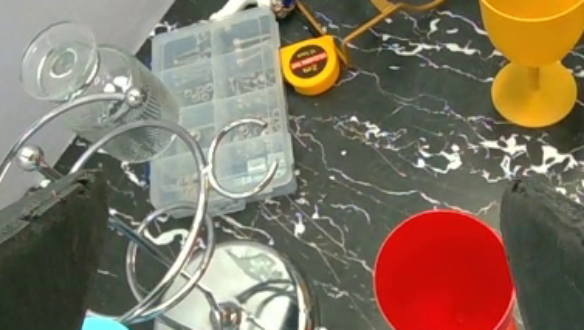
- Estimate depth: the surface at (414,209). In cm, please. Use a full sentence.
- The range from the camera to the surface at (414,209) is 59.4 centimeters.
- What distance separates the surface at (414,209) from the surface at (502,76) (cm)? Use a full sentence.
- From the surface at (414,209) to the surface at (502,76) it is 15.2 centimeters.
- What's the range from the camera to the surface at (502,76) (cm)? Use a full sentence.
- From the viewpoint of this photo, the surface at (502,76) is 61.5 centimeters away.
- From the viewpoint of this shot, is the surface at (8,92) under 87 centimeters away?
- Yes.
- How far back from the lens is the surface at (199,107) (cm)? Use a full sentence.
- Seen from the camera, the surface at (199,107) lies at a depth of 65.0 centimeters.
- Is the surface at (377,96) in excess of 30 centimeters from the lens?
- Yes.
